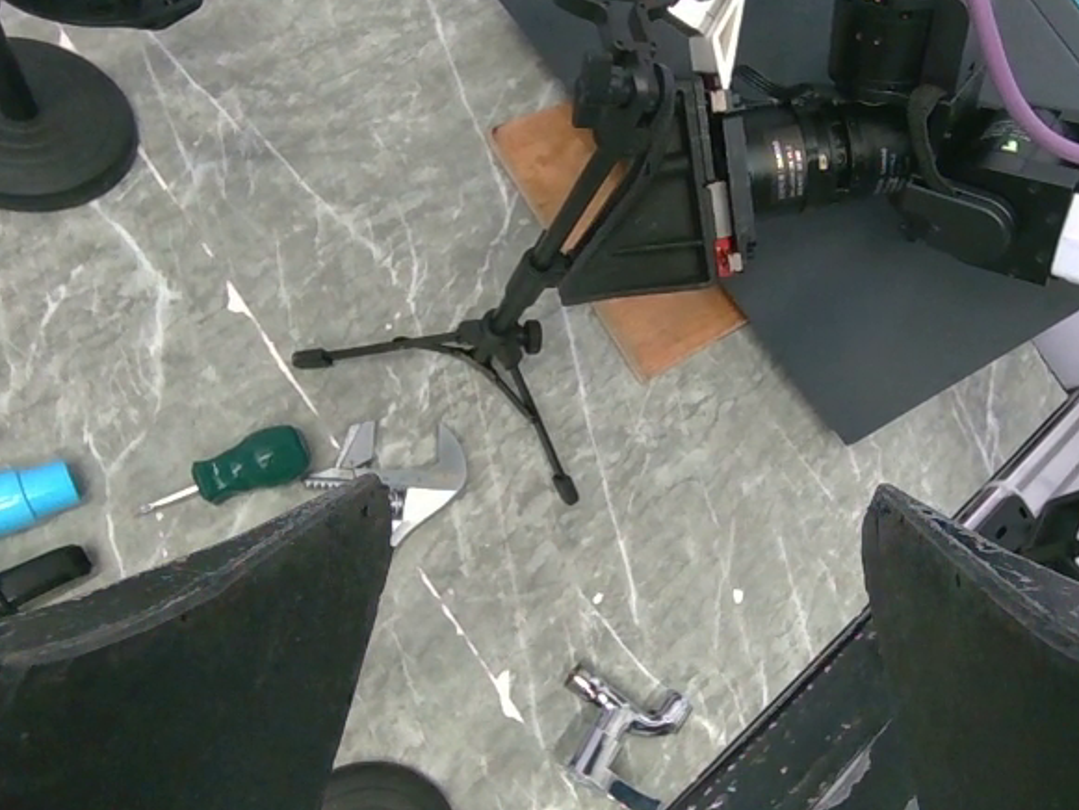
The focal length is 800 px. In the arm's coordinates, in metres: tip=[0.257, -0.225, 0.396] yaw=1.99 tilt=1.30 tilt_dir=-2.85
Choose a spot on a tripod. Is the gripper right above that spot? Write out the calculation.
Tripod: pixel (624, 90)
Going straight down, the gripper lands at: (381, 650)
Error right in the picture ≈ 0.031 m
Error up in the picture ≈ 0.187 m
Picture right, in the arm's axes = (cos(yaw), sin(yaw)) = (cos(1.99), sin(1.99)) = (-0.407, 0.913)
Picture up, in the arm's axes = (-sin(yaw), cos(yaw)) = (-0.913, -0.407)
Move = error right × picture right + error up × picture up = 0.031 × (-0.407, 0.913) + 0.187 × (-0.913, -0.407) = (-0.183, -0.048) m
Goal = tip + move = (0.257, -0.225) + (-0.183, -0.048) = (0.074, -0.273) m
Distance to move = √((-0.183)² + (-0.048)²) = 0.189 m
Lined up (within 0.02 m)? 0.189 ≥ 0.02, so no
